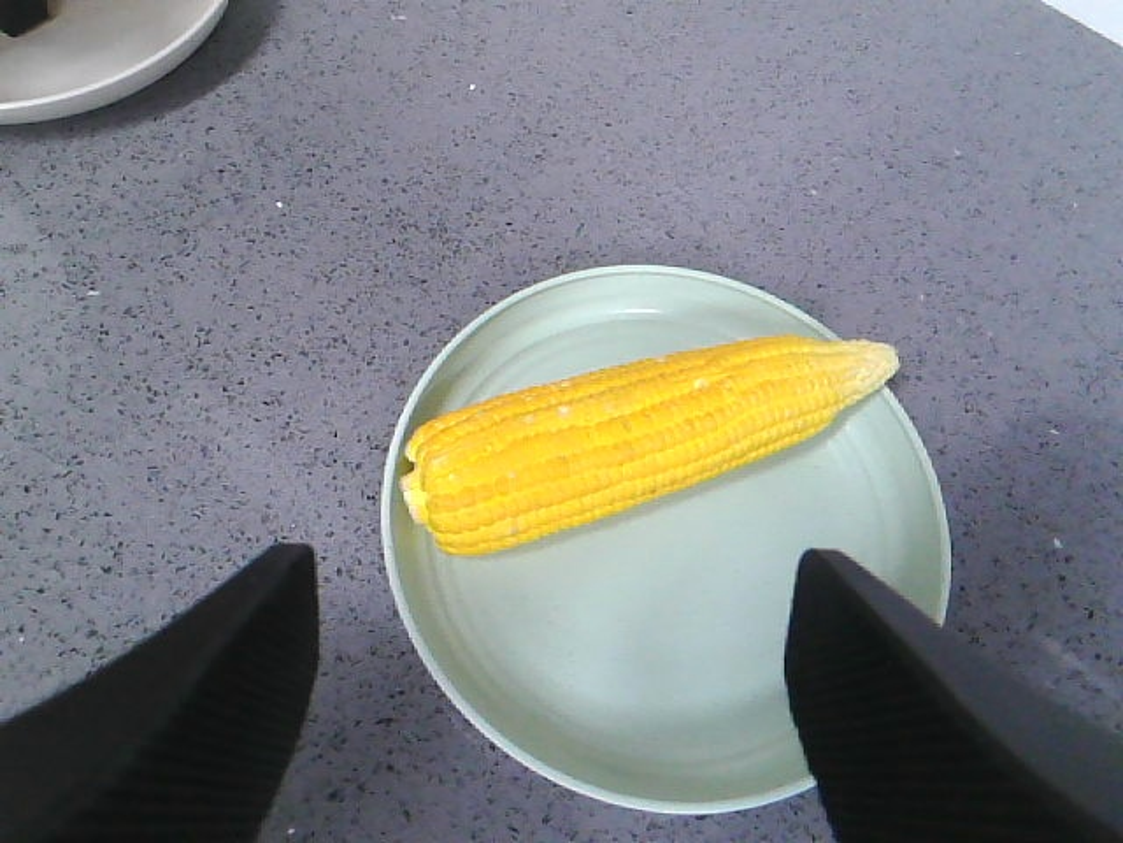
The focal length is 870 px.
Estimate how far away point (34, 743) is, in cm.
7.0
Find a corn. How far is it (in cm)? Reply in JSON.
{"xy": [520, 466], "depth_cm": 27.3}
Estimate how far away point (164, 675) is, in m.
0.082
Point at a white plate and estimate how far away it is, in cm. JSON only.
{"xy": [99, 51], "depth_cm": 39.1}
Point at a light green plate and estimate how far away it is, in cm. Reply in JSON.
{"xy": [609, 648], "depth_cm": 28.8}
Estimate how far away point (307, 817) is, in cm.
26.4
